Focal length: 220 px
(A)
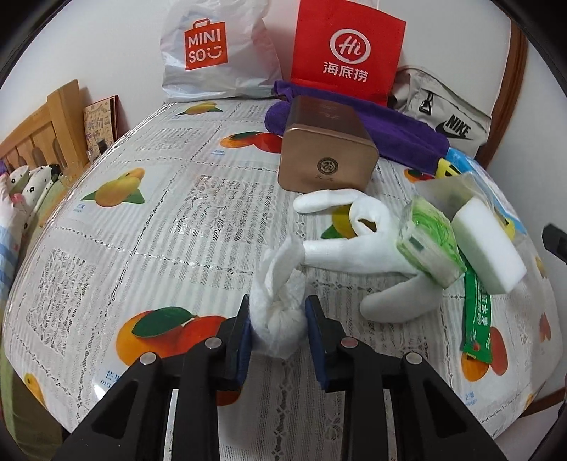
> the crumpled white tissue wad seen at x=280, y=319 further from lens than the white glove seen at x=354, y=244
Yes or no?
No.
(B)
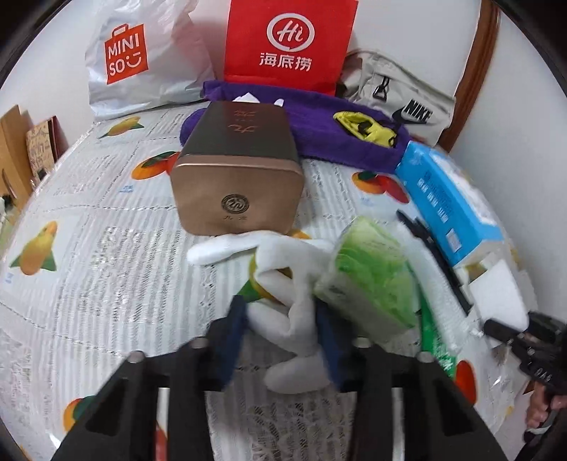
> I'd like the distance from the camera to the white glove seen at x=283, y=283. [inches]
4.7
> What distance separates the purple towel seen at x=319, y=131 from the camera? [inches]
8.5
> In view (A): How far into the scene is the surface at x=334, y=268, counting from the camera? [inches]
5.3
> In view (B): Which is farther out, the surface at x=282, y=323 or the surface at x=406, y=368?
surface at x=282, y=323
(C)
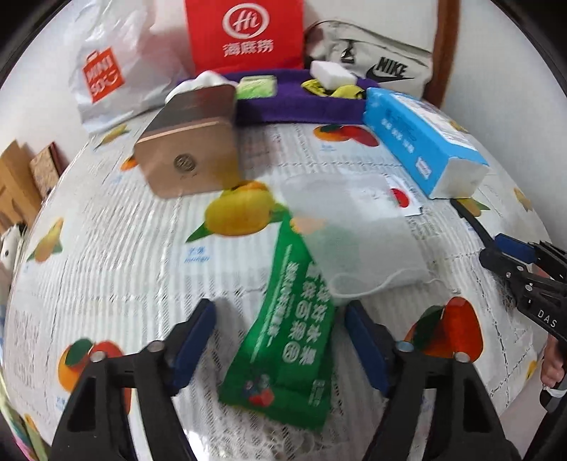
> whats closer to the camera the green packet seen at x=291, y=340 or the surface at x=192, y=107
green packet seen at x=291, y=340
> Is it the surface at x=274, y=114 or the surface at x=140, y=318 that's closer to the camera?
surface at x=140, y=318
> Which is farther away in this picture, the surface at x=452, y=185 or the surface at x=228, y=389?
surface at x=452, y=185
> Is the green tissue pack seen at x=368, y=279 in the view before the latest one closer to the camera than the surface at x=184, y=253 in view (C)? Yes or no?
Yes.
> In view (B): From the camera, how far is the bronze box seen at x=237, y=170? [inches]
4.5
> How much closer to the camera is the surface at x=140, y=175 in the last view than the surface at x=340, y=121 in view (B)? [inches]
4.7
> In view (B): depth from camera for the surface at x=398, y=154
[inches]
9.5
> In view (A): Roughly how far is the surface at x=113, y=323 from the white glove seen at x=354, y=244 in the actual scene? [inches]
6.4
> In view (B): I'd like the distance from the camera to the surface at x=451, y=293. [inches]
6.0
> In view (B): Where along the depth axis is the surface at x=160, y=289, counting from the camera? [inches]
4.8
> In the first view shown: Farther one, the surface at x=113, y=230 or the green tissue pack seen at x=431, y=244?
surface at x=113, y=230
